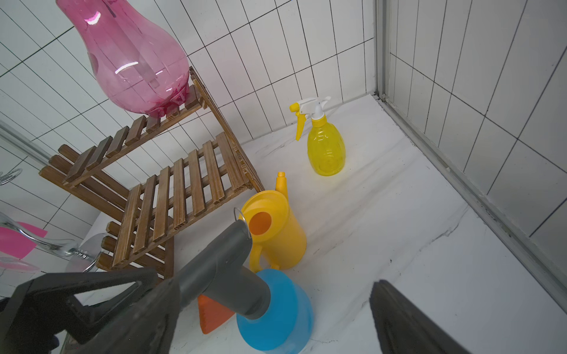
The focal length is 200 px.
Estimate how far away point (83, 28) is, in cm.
27.2
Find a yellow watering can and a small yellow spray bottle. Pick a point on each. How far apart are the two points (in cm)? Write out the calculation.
Yellow watering can: at (278, 234), depth ≈ 30.7 cm
Small yellow spray bottle: at (325, 144), depth ≈ 43.0 cm
Difference in the image plane ≈ 18.2 cm
Depth difference = 43.0 - 30.7 = 12.3 cm
Total distance = √(difference in the image plane² + depth difference²) = √(18.2² + 12.3²) = 22.0 cm
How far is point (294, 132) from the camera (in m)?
0.655
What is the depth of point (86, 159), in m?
0.390
